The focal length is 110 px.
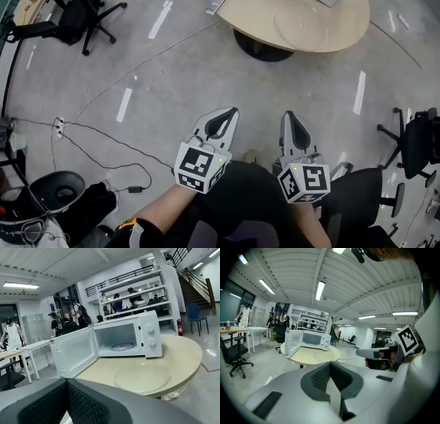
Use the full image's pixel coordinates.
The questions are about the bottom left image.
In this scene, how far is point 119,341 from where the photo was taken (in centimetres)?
100.7

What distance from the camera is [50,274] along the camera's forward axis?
299.4 centimetres

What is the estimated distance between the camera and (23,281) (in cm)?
259.1

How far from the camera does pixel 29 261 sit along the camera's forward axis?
1.887m

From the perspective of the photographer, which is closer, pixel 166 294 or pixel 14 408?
pixel 14 408

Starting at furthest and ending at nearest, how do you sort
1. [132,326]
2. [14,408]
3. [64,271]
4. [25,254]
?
[64,271] > [25,254] > [132,326] > [14,408]

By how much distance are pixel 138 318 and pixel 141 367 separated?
275mm

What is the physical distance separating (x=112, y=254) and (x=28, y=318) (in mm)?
3860

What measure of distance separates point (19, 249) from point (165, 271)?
3.837 m

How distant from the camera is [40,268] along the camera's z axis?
2429mm

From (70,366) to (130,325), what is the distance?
22.52 inches

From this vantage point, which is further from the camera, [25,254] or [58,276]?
[58,276]

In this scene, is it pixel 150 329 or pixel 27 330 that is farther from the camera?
pixel 27 330

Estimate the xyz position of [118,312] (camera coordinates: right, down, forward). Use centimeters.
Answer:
(27.1, -71.8, 356.3)

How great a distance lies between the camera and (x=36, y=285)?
105.14 inches

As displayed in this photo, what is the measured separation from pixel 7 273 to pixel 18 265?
1.183 ft

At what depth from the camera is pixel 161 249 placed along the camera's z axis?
9.572 feet

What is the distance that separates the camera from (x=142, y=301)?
3.309m

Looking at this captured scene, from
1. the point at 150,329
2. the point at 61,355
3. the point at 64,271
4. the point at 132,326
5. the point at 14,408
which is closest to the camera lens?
the point at 14,408

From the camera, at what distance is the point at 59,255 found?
2227 mm

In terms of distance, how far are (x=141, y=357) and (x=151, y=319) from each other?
25.2 centimetres

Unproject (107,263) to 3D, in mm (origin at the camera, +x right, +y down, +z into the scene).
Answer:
(67, -2395, 3396)

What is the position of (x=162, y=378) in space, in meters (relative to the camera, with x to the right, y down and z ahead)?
(0.234, 0.182, 0.494)
